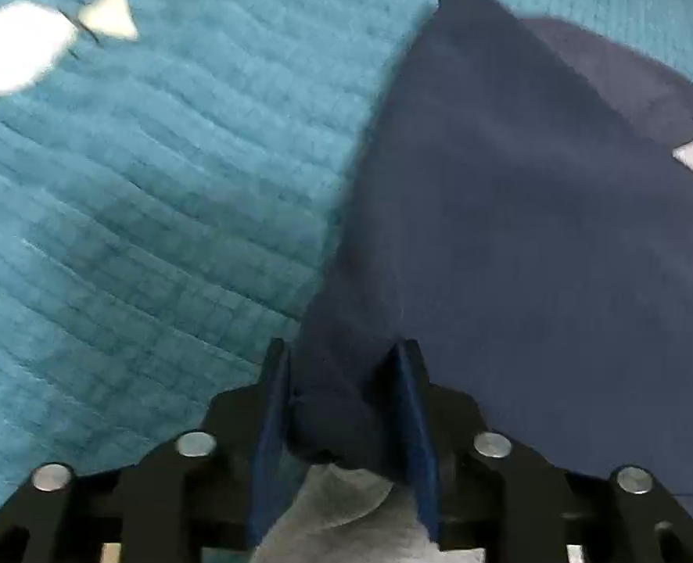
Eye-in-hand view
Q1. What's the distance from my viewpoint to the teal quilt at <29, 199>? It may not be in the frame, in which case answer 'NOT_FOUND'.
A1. ~145 mm.

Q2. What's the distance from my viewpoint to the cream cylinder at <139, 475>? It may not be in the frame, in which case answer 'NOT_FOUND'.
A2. NOT_FOUND

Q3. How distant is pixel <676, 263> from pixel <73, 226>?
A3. ~225 mm.

